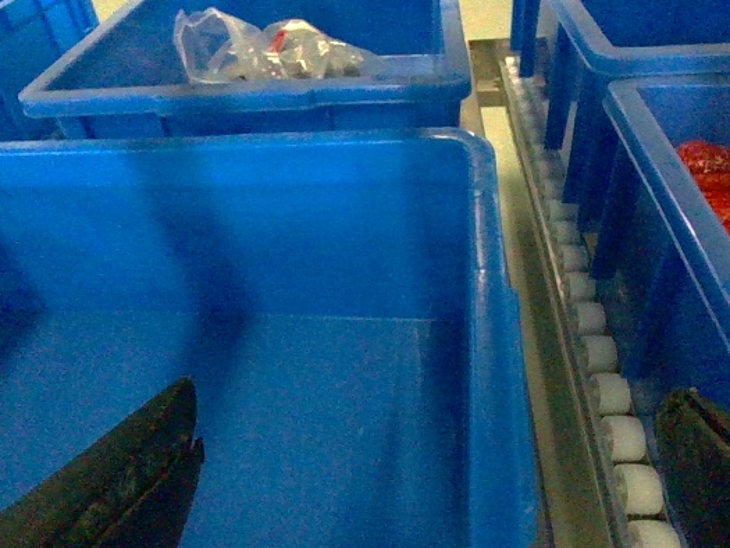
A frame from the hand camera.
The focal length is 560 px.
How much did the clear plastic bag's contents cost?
Can't tell from the photo
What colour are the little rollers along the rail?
White
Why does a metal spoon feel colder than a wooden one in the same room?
Metal conducts heat away from your hand faster than wood does.
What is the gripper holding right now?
Nothing that can be seen
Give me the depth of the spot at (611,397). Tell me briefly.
Around 15.9 inches.
